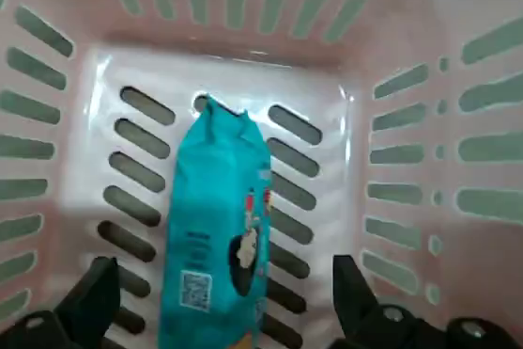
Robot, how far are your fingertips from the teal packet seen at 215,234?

about 0.7 inches

